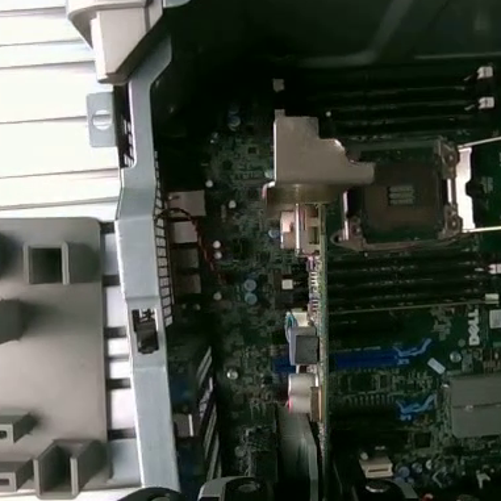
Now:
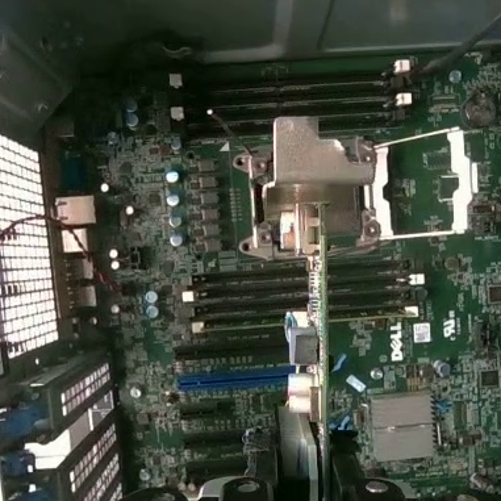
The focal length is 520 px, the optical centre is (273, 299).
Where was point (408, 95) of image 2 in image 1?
[491, 99]
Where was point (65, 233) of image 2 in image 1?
[177, 225]
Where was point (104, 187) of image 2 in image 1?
[209, 183]
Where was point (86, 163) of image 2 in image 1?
[193, 161]
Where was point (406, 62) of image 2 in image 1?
[490, 69]
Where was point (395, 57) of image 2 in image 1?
[476, 64]
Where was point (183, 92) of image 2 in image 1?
[283, 96]
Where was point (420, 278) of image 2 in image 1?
[499, 267]
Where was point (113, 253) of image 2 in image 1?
[217, 243]
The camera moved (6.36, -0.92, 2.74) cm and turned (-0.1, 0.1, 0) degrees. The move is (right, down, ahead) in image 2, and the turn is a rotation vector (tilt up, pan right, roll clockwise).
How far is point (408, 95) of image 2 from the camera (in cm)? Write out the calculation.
Match in image 1: (491, 99)
Lens distortion: small
Without the rotation = (491, 99) rotated by (0.1, -0.1, 0) degrees = (490, 98)
Disparity in x = 490 − 408 = 82 px
Pixels from centre = 490 − 273 = 217 px
Depth = (focal length × move right − pixels from centre × move ahead) ÷ disparity = (520 × 6.36 − 217 × 2.74) ÷ 82 = (3307.2 − 594.58) ÷ 82 = 2712.62 ÷ 82 = 33.1 cm
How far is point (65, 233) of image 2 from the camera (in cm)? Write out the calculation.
Match in image 1: (177, 225)
Lens distortion: small
Without the rotation = (177, 225) rotated by (0.1, -0.1, 0) degrees = (176, 224)
Disparity in x = 176 − 65 = 111 px
Pixels from centre = 176 − 273 = -97 px
Depth = (focal length × move right − pixels from centre × move ahead) ÷ disparity = (520 × 6.36 − (-97) × 2.74) ÷ 111 = (3307.2 − (-265.78)) ÷ 111 = 3572.98 ÷ 111 = 32.2 cm
